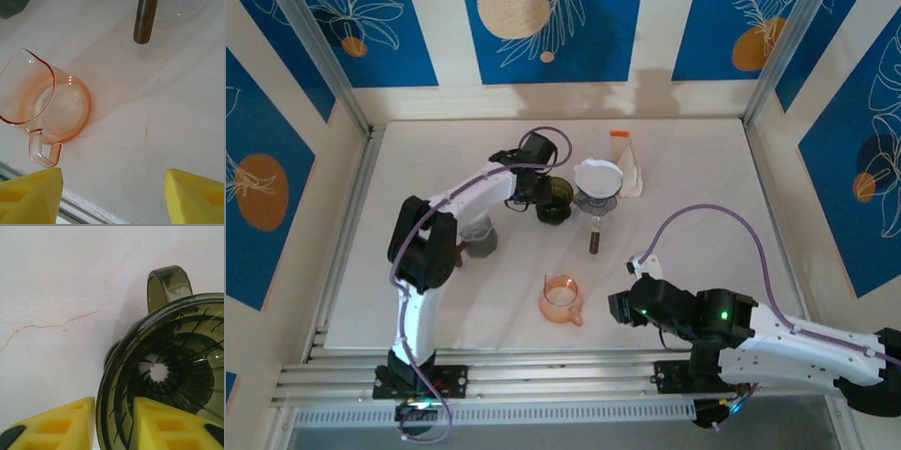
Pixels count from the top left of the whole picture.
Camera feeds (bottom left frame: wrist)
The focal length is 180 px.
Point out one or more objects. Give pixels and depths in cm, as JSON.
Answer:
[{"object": "dripper", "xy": [182, 366], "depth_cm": 14.6}]

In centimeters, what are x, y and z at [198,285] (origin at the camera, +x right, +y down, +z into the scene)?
(7.6, -4.7, 16.1)

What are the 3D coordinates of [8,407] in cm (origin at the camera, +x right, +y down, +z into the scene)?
(-8.8, 5.9, 15.5)

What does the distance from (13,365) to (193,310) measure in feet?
0.474

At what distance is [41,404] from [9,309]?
0.084 m

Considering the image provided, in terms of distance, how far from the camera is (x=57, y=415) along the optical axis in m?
0.071

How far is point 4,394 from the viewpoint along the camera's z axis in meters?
0.154

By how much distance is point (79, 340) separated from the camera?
156 millimetres

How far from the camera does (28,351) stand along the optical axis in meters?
0.154

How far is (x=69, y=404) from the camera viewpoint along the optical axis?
8.1 centimetres

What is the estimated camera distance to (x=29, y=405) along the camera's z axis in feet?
0.512

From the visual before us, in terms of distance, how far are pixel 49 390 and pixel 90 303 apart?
82mm

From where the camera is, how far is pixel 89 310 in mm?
156

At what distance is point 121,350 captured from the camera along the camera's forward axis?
8.2 centimetres

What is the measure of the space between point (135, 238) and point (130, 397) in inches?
5.14
